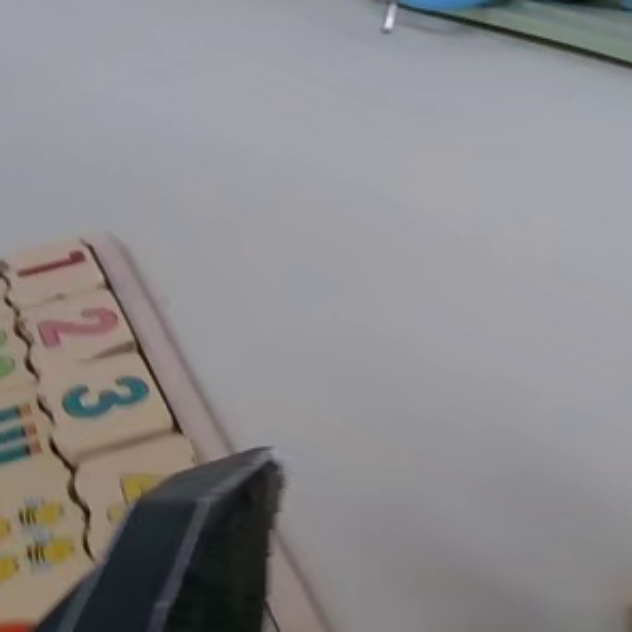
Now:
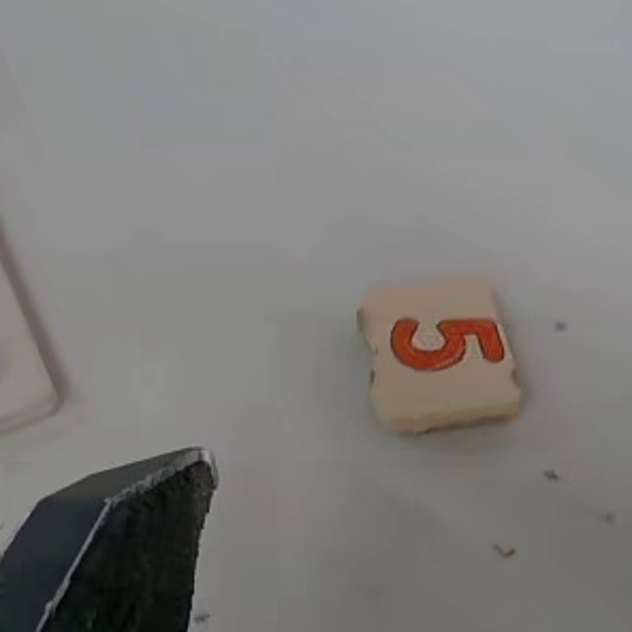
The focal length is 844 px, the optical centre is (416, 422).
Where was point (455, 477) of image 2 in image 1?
out of view
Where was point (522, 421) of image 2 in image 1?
out of view
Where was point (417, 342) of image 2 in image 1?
out of view
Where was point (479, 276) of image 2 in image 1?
out of view
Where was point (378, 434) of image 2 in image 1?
out of view
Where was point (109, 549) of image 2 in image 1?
on the gripper
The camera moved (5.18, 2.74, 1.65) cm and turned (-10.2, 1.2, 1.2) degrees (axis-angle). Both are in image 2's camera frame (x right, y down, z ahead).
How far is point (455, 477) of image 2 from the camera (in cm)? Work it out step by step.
Same point in image 1: out of view, so can't triangulate
Estimated depth ≈ 14.3 cm
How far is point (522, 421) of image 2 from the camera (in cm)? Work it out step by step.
Same point in image 1: out of view, so can't triangulate
Estimated depth ≈ 15.0 cm
